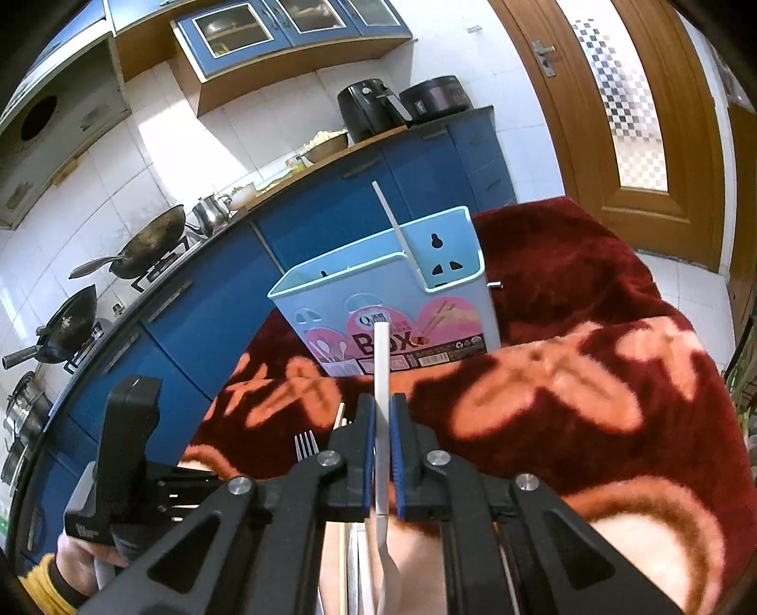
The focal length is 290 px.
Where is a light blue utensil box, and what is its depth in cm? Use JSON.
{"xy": [332, 297], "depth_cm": 23.5}
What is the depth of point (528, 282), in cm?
27.5
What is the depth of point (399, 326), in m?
0.237
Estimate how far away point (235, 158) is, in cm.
95.6
